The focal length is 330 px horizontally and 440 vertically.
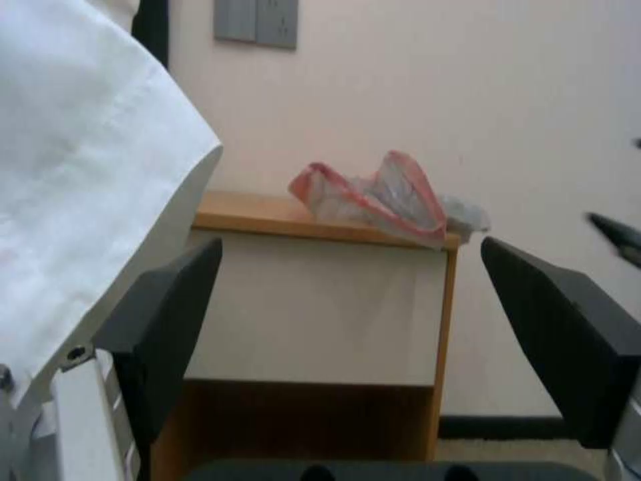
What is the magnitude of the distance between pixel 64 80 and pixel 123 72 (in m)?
0.021

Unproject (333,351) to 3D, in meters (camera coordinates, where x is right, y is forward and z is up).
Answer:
(0.016, 0.426, -0.107)

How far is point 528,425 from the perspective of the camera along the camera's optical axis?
0.846 metres

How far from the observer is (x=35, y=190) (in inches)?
4.81

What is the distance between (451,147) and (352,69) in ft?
0.870

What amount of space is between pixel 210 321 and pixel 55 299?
0.290m

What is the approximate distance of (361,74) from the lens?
719 millimetres

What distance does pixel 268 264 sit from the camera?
401mm

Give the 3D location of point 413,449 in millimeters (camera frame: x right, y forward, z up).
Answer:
(145, 510, -245)

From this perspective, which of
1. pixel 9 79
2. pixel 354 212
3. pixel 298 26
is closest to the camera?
pixel 9 79

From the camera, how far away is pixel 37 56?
0.124 metres

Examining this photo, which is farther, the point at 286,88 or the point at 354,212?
the point at 286,88

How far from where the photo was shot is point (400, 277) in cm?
42.2

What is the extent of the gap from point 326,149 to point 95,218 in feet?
2.048

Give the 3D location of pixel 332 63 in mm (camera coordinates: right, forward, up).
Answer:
(24, 711, 293)

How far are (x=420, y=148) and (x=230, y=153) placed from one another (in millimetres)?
430

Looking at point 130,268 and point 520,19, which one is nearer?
point 130,268

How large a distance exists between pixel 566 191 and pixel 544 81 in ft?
0.687

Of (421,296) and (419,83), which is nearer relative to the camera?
(421,296)

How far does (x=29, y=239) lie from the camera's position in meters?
0.120

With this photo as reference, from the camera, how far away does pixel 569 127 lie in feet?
2.547

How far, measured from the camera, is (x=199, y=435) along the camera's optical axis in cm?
62.5

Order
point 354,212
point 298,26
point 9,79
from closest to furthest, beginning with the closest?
point 9,79, point 354,212, point 298,26
